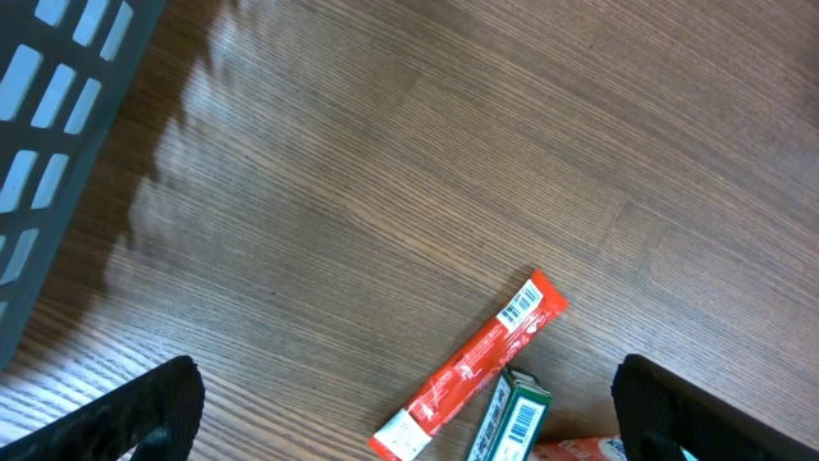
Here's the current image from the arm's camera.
<question>does the red stick pack at <480, 365> fall within 12 cm of gripper tips
(Y/N)</question>
<answer>N.</answer>
<question>Tell me whether the grey basket at <64, 128> is left or right of the end effector.</question>
<answer>Left.</answer>
<question>How far would the fingers have to move in a straight line to touch the dark green box at <513, 416>?</question>
<answer>17.8 cm.</answer>
<question>Would the hand remain short of the grey basket at <64, 128> following a 20 cm forward move along its axis? (Y/N)</question>
<answer>N.</answer>
